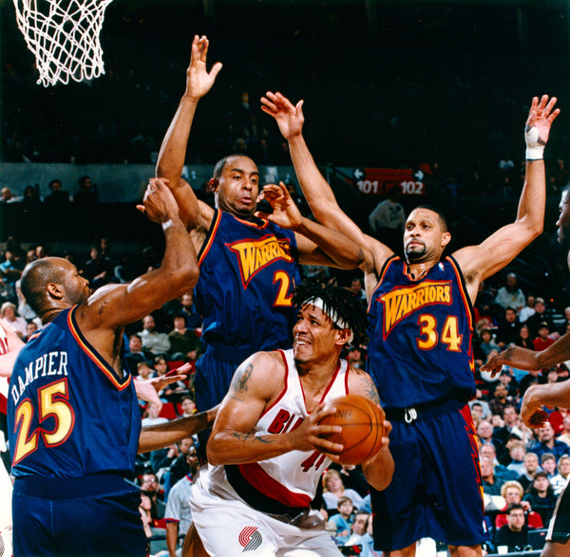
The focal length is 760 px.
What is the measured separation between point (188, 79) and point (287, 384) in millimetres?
1909

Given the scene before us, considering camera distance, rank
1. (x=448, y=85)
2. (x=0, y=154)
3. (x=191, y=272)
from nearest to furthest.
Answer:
1. (x=191, y=272)
2. (x=0, y=154)
3. (x=448, y=85)

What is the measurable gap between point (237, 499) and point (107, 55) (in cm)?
1289

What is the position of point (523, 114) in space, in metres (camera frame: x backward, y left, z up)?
(-16.58, -5.19, 3.57)

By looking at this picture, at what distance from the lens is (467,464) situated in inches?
163

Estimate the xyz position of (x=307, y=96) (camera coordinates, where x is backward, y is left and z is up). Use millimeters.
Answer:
(-15969, -467, 3818)

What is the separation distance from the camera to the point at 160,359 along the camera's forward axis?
910cm

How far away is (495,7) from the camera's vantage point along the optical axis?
17.5 m

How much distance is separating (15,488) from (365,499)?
5.09 m

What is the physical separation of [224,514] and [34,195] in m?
9.17

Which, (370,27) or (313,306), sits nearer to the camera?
(313,306)

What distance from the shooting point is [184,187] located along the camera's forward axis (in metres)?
4.21

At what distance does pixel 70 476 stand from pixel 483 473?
5.94 m

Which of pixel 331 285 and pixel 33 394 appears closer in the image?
pixel 33 394

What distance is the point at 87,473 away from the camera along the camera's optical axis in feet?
10.6

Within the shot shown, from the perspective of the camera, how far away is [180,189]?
13.7 ft

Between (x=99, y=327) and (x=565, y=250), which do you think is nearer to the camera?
(x=99, y=327)

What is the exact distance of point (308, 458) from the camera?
144 inches

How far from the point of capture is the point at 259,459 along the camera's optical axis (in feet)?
10.7

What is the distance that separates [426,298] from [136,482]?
16.6 feet

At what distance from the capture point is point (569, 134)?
16.8m

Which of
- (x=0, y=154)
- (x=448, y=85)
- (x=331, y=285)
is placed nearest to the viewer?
(x=331, y=285)

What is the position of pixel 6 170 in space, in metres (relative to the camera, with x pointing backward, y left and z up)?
(-12.09, 4.42, 1.72)
